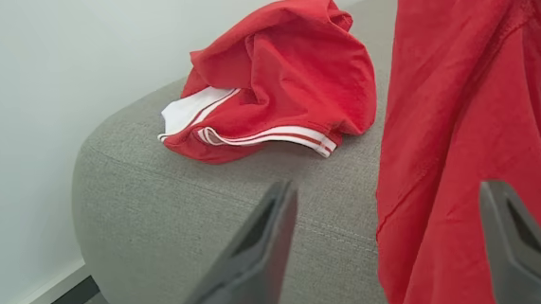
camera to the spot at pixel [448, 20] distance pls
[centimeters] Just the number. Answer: 22.8
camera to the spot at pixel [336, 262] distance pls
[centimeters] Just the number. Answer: 39.0
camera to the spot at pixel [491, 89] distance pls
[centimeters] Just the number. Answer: 20.9
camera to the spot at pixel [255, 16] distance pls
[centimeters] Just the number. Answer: 45.5
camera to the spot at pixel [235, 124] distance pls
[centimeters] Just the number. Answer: 45.0
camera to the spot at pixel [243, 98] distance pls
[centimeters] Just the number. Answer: 48.2
